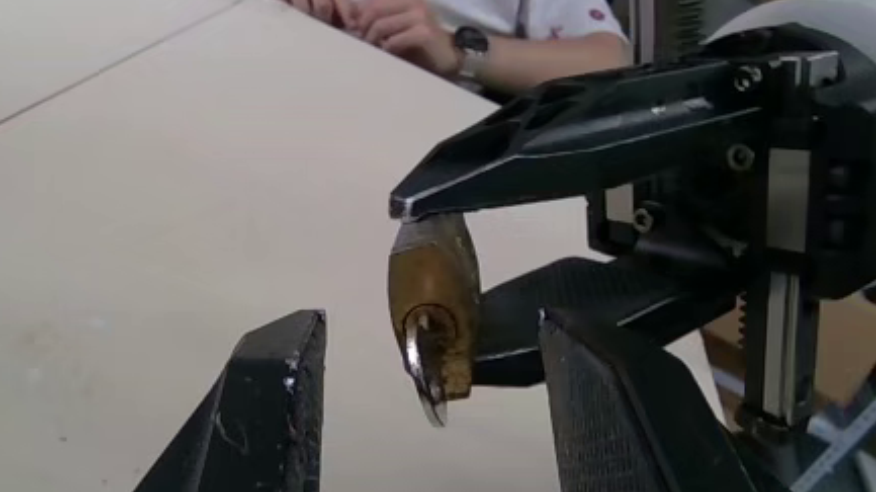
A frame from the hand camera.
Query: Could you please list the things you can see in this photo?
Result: I can see black gripper fingers, a brass-coloured object with a silver metal piece sticking out of it, a pale tabletop, and a person's arm with a wristwatch.
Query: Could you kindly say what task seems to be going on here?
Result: Two robot grippers seem to be working together, with one holding a small object in front of the other, perhaps to hand it over or work on it.
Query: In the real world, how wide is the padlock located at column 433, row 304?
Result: I'd put it at 0.5 inches.
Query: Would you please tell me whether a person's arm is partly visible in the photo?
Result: Yes, part of a person's arm is visible near the top of the photo.
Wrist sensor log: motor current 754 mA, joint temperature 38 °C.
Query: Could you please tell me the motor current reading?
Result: The motor current reading is 754 mA.
